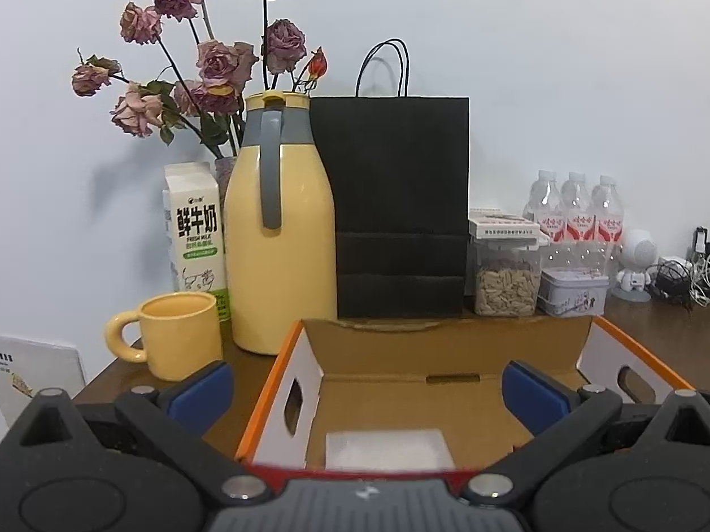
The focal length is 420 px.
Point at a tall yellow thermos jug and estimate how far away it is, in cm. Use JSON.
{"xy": [278, 205], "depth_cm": 43.6}
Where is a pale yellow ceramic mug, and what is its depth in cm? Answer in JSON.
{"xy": [178, 325], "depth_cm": 41.0}
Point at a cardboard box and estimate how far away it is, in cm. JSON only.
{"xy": [338, 375], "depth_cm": 43.6}
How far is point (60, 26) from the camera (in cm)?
62.7
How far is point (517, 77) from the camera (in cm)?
66.1
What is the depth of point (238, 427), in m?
0.350
